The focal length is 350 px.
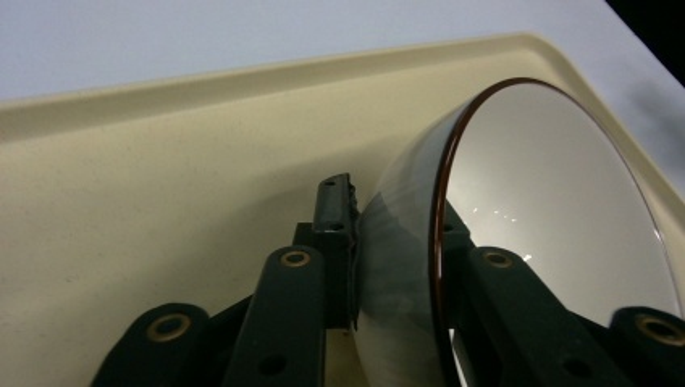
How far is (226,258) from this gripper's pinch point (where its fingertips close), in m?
0.053

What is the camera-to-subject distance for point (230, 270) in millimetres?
122

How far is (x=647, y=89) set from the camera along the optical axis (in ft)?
1.139

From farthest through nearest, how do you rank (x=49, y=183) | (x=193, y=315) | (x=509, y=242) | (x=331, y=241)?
(x=509, y=242) > (x=49, y=183) > (x=331, y=241) > (x=193, y=315)

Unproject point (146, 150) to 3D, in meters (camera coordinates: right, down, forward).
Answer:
(-0.072, -0.016, 0.127)

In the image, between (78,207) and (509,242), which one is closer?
(78,207)

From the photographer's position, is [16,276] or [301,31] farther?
[301,31]

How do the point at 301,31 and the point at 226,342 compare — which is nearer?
the point at 226,342

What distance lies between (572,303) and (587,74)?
24.0cm

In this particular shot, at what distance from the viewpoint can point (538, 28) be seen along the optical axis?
12.35 inches

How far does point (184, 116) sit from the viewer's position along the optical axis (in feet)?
0.454

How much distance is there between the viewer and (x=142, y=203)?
0.120m

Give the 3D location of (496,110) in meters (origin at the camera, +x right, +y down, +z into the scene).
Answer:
(0.065, -0.035, 0.147)

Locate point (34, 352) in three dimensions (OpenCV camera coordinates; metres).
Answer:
(-0.084, 0.043, 0.095)

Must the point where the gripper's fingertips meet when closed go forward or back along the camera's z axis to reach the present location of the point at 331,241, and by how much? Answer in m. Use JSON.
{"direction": "back", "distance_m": 0.031}

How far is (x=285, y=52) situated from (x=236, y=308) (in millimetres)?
147

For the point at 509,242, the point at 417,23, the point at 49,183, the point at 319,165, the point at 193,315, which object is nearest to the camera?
the point at 193,315

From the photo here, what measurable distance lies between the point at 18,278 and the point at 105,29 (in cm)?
10.5

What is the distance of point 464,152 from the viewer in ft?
0.540

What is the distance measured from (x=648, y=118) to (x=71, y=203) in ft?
1.400

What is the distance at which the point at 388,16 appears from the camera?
9.07 inches

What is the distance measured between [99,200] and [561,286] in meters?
0.198

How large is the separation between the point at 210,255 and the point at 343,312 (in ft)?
0.204

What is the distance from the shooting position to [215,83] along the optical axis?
0.142m

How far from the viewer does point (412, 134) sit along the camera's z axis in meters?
0.184

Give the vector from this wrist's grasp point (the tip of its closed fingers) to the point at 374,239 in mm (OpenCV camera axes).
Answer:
(-2, 4, -24)

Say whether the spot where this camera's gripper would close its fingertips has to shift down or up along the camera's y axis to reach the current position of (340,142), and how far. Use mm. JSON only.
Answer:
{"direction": "up", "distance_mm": 31}
